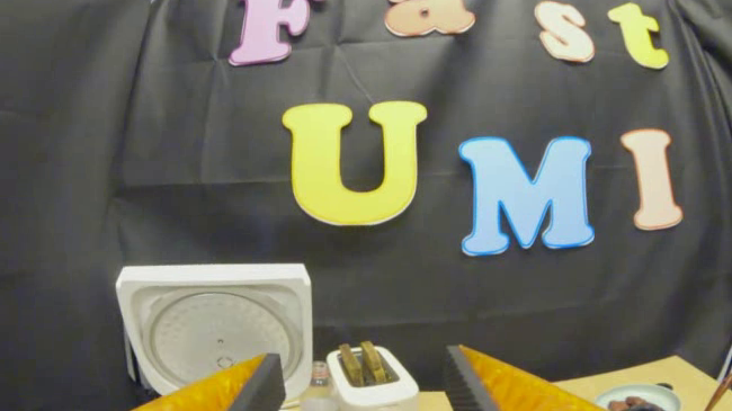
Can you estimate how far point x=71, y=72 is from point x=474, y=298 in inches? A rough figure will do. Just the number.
49
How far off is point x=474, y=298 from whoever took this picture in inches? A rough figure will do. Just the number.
33
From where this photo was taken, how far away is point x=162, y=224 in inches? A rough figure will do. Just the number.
34
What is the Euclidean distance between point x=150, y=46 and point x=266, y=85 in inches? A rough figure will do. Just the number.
19
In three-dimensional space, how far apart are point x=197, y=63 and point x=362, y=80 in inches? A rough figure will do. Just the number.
20
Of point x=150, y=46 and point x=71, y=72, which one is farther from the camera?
point x=150, y=46
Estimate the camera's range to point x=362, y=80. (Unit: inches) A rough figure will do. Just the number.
35
